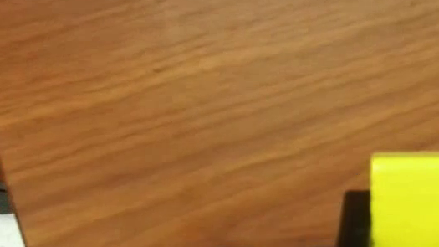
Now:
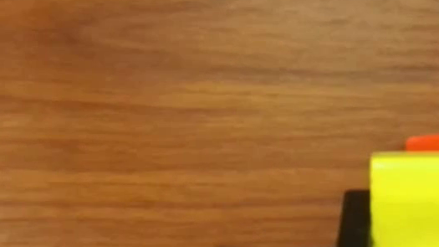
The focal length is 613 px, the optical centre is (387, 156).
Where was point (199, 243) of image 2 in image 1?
out of view
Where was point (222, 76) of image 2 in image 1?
hidden
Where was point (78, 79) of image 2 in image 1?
out of view
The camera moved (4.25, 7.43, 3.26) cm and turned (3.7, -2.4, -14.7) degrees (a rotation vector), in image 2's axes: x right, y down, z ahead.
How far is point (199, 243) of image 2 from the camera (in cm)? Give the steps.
In image 1: out of view, so can't triangulate
Depth ≈ 21.2 cm
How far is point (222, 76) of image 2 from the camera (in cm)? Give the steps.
In image 1: hidden, so can't triangulate
Depth ≈ 21.1 cm
